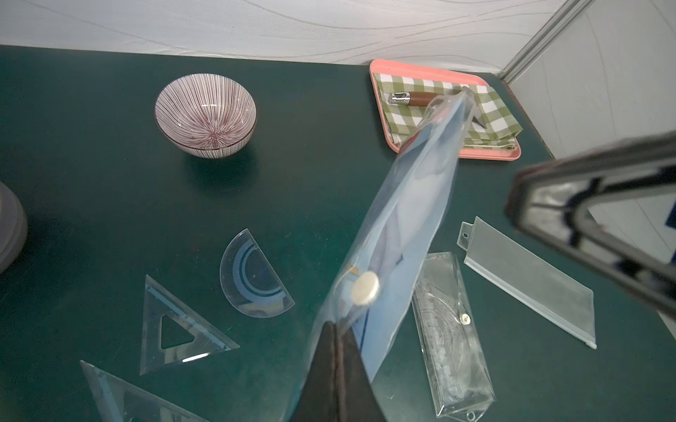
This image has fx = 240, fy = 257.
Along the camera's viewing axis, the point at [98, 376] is 213mm out.
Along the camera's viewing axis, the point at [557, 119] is 559mm out.
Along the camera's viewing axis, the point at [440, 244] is 360mm out.
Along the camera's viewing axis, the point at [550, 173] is 67mm out.
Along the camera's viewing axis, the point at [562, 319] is 361mm out.
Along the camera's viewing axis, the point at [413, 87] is 474mm out.
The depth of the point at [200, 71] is 381mm.
